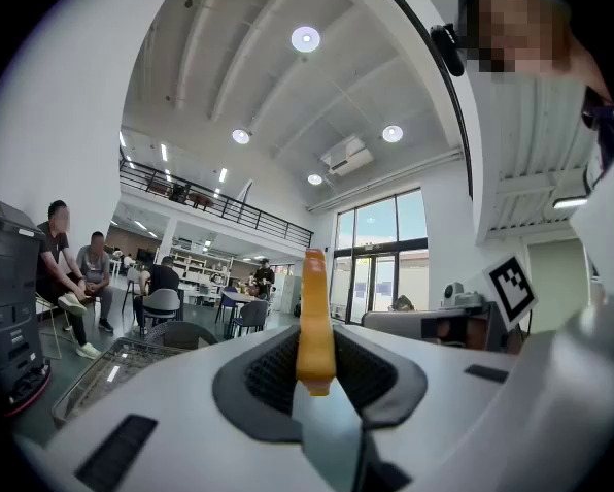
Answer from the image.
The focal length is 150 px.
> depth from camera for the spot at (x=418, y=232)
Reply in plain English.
I'd say 376 cm.
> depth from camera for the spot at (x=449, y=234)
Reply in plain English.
I'd say 289 cm.
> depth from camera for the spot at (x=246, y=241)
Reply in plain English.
I'd say 512 cm.
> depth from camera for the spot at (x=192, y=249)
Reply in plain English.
I'd say 401 cm.
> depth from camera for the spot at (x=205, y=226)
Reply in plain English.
I'd say 425 cm.
